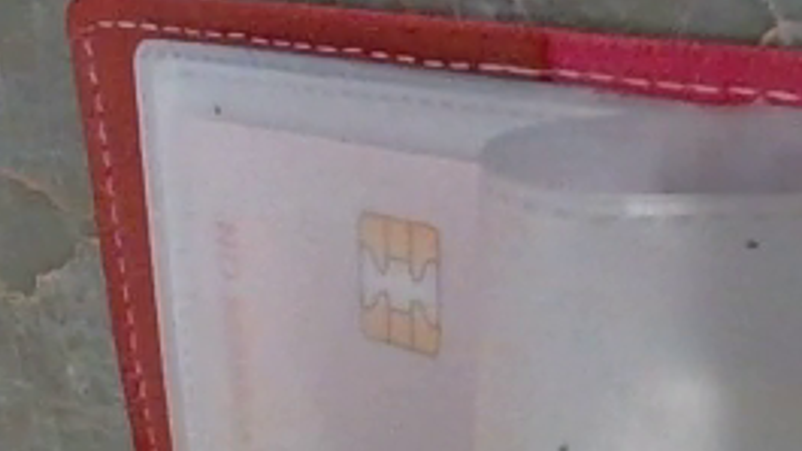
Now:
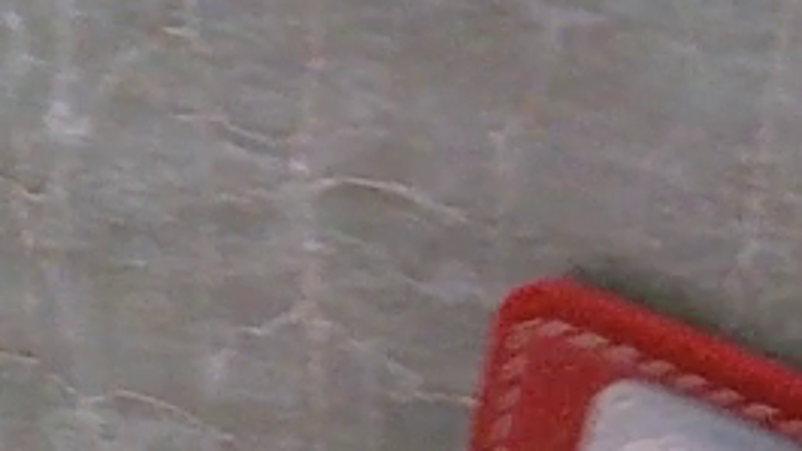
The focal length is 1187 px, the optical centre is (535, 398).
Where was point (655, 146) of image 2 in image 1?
out of view
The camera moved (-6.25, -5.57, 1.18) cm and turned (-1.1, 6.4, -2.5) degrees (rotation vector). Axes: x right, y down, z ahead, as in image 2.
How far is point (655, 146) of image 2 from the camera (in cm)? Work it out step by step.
In image 1: out of view, so can't triangulate
Depth ≈ 9.5 cm
